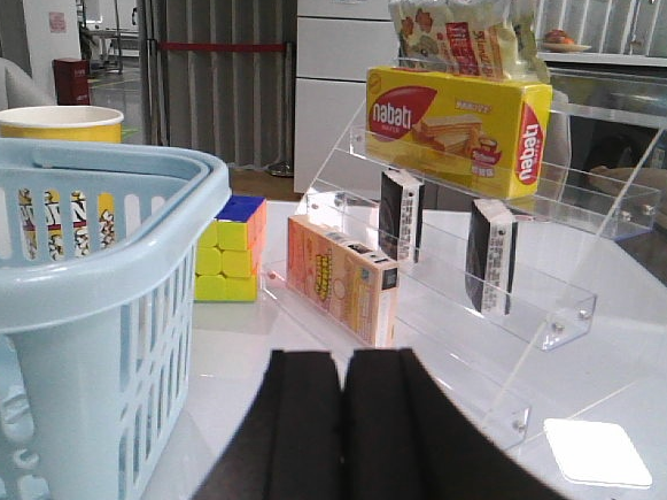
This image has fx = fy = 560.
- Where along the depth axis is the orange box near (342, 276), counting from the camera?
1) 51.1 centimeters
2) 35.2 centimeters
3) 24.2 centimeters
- 1)
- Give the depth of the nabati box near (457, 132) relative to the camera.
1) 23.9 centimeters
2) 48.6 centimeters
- 2)
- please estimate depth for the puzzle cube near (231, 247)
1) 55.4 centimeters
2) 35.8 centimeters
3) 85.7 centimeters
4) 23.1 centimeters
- 1)
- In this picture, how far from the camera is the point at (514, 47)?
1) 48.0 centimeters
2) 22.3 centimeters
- 1)
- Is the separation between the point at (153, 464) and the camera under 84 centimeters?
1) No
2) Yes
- 2)
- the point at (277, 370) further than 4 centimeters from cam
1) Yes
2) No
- 1)
